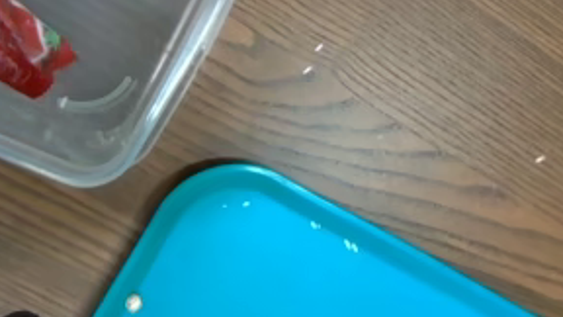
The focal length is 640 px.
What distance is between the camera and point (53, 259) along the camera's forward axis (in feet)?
1.17

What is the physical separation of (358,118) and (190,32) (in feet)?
0.35

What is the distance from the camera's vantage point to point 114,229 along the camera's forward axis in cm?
36.0

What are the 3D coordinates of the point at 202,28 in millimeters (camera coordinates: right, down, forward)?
(-42, -71, 351)

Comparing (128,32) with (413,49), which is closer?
(128,32)

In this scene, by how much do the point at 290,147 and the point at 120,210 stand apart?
99 mm

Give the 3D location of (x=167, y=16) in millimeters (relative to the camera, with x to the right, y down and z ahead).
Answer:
(-61, -77, 350)

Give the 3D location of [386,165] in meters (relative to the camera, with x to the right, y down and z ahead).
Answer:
(0.064, 0.004, 0.381)

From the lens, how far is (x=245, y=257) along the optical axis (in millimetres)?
370

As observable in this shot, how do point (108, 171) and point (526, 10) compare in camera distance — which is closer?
point (108, 171)

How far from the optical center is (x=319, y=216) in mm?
370

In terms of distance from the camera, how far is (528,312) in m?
0.40

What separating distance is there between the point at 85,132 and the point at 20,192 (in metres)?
0.05

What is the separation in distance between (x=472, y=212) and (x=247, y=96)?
0.16 metres

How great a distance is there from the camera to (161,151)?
36.0cm

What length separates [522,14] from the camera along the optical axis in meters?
0.39

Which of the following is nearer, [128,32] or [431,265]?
[128,32]

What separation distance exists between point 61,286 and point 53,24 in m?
0.14

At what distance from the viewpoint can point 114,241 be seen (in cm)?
36.0

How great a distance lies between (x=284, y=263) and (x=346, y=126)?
8.7 centimetres

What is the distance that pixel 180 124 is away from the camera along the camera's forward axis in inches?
14.19
